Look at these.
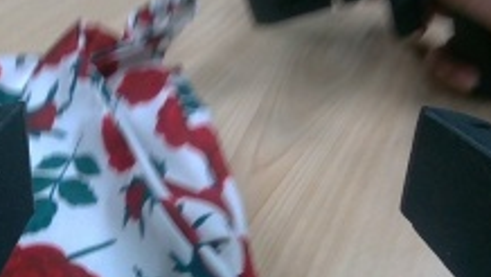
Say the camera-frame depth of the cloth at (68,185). Approximately 0.168 m.
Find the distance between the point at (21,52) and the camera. 0.262 m, roughly.
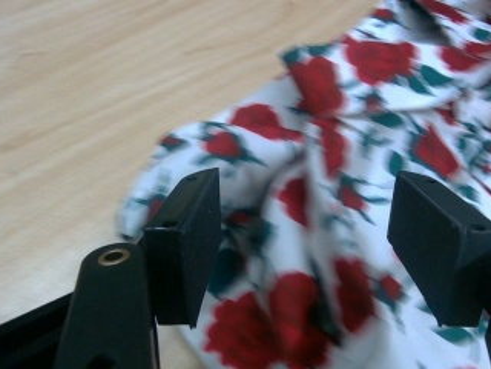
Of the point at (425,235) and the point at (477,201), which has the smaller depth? That's the point at (425,235).
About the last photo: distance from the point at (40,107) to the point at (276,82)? About 0.136 m apart.
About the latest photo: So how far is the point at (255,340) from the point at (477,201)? Around 0.133 m.
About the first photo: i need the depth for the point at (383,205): Close to 0.221 m.
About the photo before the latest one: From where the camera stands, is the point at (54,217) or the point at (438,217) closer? I'd say the point at (438,217).
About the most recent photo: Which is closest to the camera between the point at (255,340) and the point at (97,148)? The nearer one is the point at (255,340).
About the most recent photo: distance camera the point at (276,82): Close to 0.200 m.
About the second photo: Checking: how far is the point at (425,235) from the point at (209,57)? Around 0.186 m.
